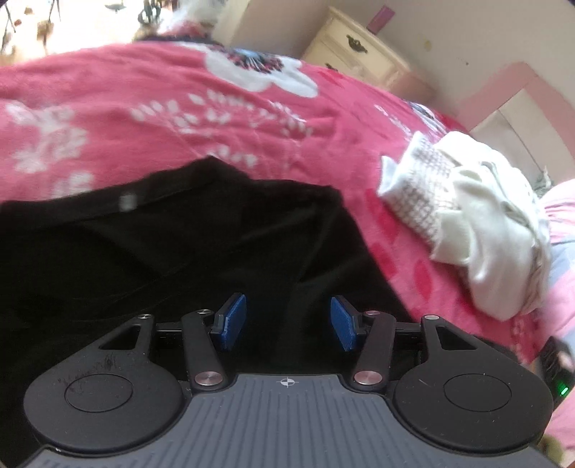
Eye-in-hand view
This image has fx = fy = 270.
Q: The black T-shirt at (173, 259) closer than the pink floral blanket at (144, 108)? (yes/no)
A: yes
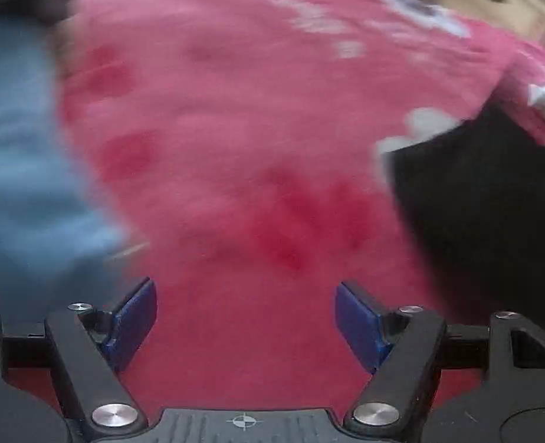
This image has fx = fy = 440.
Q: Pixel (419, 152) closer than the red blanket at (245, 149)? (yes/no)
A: no
